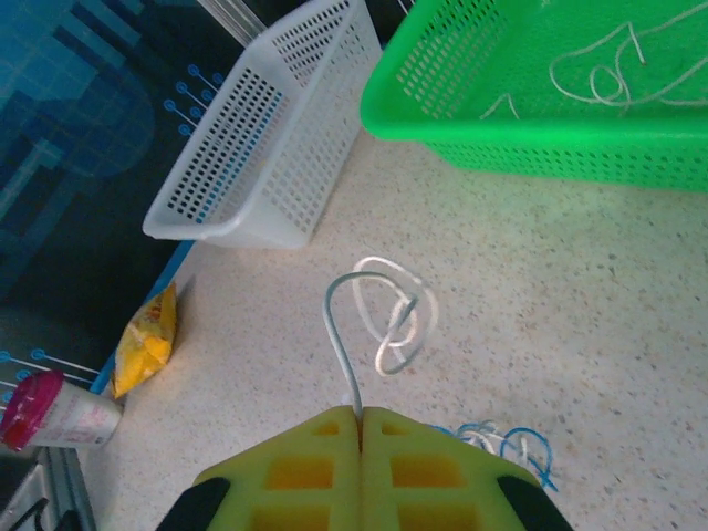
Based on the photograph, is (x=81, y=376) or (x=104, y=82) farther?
(x=81, y=376)

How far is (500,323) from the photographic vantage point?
29.7 cm

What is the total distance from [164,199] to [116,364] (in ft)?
0.734

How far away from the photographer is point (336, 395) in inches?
14.14

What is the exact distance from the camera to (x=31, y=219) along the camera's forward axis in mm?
628

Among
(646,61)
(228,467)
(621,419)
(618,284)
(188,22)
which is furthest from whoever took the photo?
(188,22)

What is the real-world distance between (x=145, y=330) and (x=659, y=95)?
57.2 cm

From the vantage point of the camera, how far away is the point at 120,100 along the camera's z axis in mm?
666

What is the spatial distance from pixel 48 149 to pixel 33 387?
1.113 ft

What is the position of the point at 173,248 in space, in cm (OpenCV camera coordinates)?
(-32.3, -3.8, 76.3)

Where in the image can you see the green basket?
[520,149]

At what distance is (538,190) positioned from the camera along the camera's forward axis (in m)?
0.328

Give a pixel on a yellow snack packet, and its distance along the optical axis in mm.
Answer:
[149,337], 539 mm

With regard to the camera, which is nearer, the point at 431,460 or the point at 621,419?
the point at 431,460

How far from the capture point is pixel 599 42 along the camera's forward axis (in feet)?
1.135

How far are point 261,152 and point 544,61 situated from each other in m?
0.417

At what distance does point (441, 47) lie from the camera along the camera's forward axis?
391 mm

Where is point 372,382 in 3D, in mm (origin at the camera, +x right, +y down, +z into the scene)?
(13, 89, 344)

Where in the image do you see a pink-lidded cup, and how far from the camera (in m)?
[50, 410], 0.510 m

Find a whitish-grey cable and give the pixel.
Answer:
(399, 321)

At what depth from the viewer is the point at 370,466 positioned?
67 millimetres
